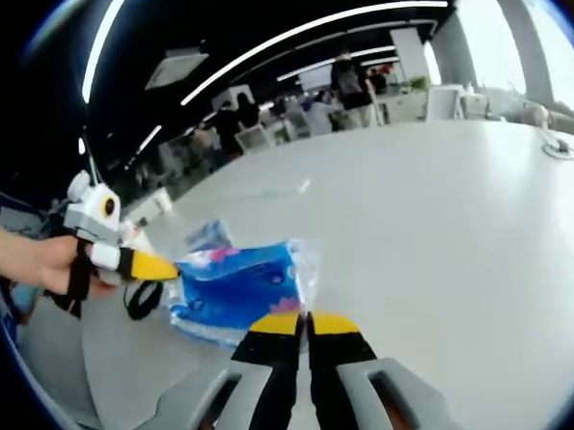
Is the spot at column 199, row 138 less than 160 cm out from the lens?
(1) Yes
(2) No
2
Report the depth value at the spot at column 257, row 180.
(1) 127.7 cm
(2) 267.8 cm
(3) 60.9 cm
3
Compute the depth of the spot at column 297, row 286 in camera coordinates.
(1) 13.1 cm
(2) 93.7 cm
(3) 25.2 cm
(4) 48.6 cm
1
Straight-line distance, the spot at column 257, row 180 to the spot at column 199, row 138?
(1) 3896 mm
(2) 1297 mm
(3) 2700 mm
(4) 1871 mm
1
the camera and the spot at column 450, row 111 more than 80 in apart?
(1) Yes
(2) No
2
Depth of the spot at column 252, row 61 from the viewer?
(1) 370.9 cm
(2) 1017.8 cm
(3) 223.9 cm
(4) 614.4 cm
1
